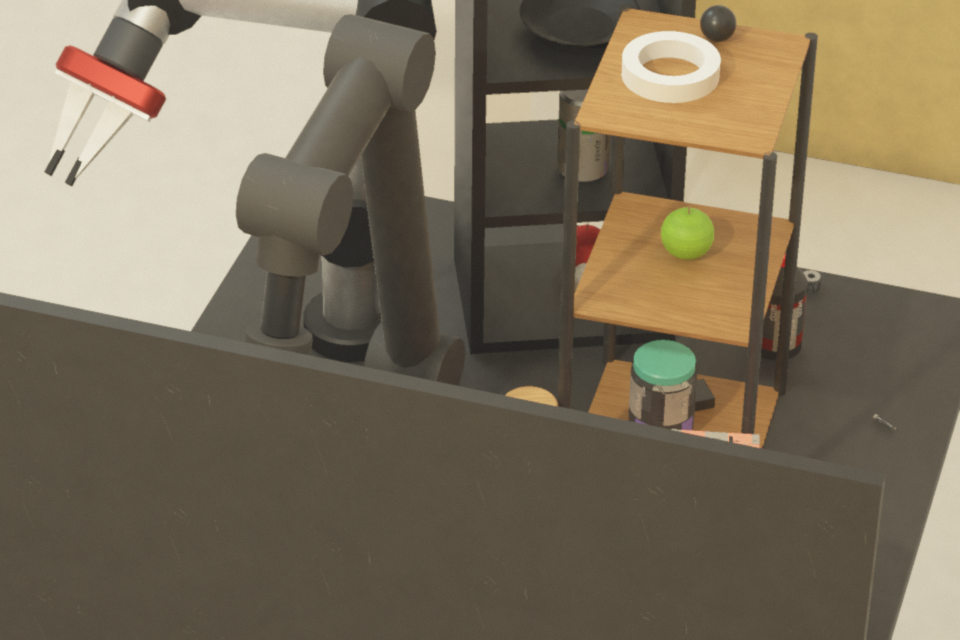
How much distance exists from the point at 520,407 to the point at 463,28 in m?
0.817

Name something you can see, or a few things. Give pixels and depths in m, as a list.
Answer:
- jar [663, 386]: 3.750 m

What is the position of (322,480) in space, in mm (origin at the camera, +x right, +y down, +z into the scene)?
(-167, 170, 3241)

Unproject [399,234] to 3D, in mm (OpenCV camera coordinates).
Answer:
(-93, -99, 3539)

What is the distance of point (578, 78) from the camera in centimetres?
371.9

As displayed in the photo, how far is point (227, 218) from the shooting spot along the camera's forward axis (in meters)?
5.641

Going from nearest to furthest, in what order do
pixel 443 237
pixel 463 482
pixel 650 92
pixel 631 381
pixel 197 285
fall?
pixel 463 482, pixel 650 92, pixel 631 381, pixel 443 237, pixel 197 285

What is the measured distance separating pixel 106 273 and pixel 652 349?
1.940m

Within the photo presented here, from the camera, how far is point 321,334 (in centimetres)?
393.9

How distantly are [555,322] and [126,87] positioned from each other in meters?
0.643

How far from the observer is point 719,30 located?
3539mm

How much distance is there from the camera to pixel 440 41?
4820 mm

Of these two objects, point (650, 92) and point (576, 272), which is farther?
point (576, 272)

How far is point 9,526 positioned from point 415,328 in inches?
21.69

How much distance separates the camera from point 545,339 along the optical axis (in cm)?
396.3

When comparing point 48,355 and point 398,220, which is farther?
point 398,220

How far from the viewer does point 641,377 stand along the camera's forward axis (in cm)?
375.7

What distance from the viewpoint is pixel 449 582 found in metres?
3.273
